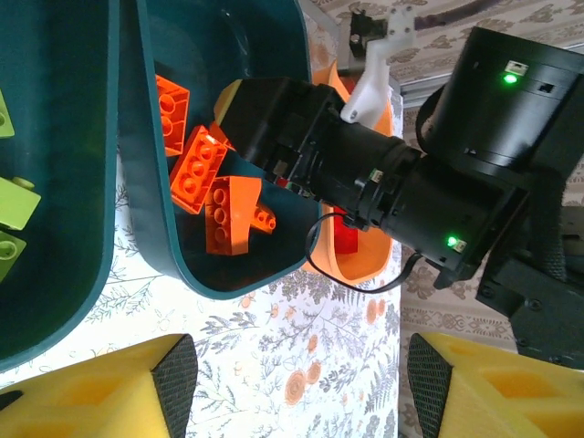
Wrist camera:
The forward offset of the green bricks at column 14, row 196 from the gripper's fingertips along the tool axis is 0.087 metres.
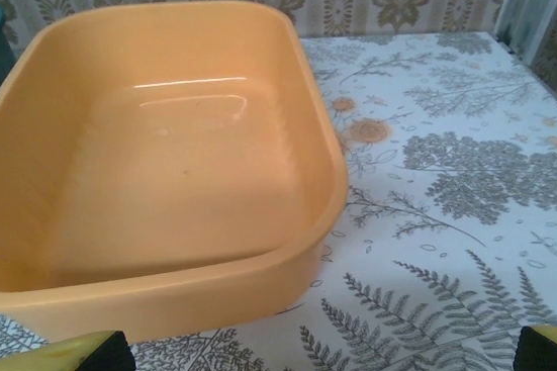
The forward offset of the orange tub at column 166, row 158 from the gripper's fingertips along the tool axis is 0.182 metres.
